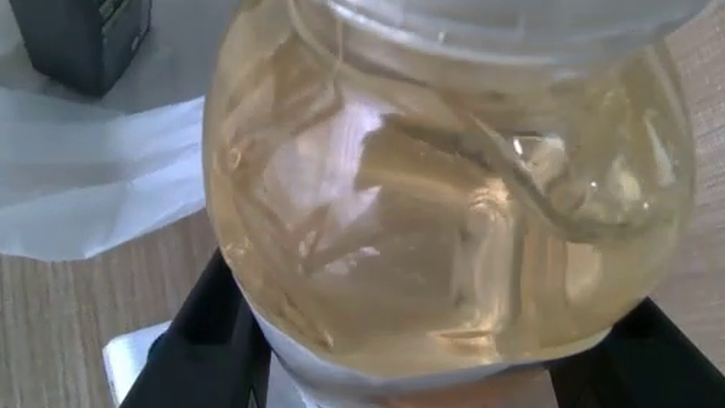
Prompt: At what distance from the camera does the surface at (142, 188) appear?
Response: Somewhere near 21.2 centimeters.

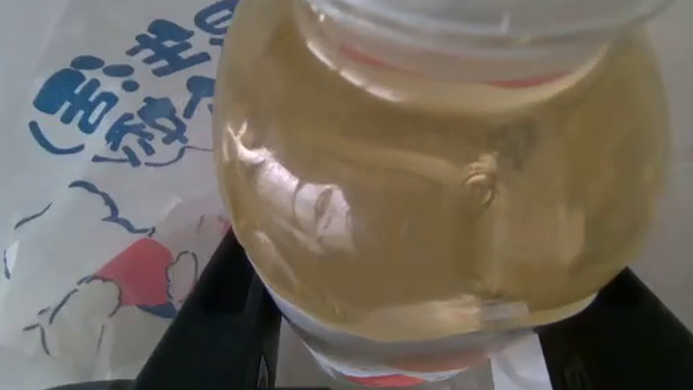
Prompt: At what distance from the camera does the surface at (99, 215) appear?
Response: Somewhere near 18.7 centimeters.

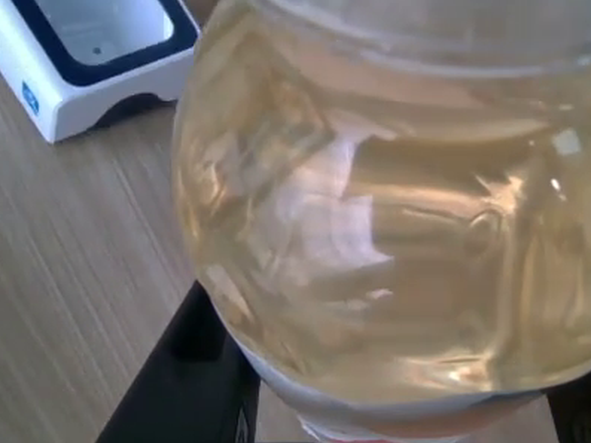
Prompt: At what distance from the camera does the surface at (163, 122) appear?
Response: Somewhere near 38.3 centimeters.

